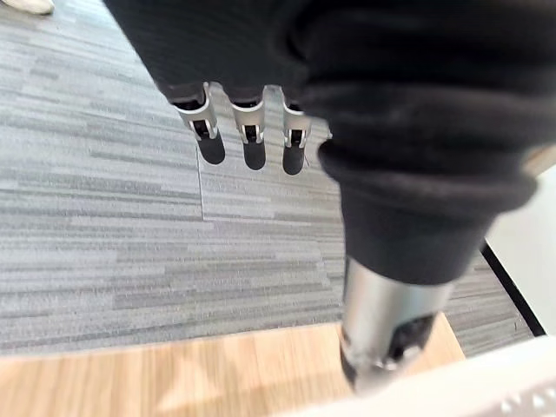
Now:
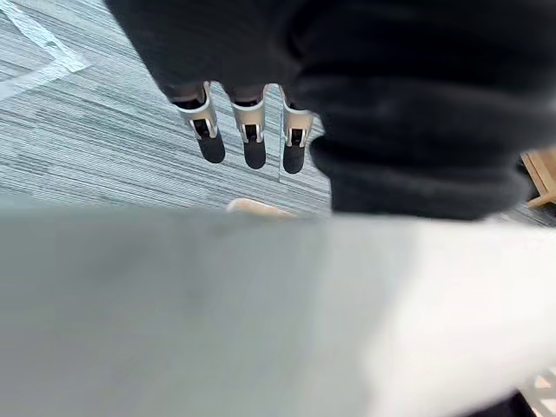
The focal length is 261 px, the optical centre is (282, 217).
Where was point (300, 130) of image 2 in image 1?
on the gripper
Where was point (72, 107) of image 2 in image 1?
out of view
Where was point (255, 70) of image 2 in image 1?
on the gripper
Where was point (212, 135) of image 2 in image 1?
on the gripper
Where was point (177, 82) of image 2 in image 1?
on the gripper
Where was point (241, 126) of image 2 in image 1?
on the gripper
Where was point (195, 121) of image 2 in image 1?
on the gripper
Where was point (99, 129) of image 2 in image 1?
out of view
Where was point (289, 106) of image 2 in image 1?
on the gripper
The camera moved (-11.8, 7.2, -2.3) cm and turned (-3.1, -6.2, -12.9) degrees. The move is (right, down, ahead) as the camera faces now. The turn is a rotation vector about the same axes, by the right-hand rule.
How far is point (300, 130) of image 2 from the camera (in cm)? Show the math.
In image 1: it moves with the camera, so can't triangulate
Depth ≈ 13.3 cm
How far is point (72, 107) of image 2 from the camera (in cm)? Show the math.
In image 1: out of view, so can't triangulate
Depth ≈ 58.7 cm
